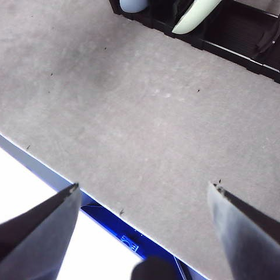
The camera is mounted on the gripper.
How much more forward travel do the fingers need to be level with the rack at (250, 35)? 40.1 cm.
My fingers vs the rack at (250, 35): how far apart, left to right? Right 18.5 cm.
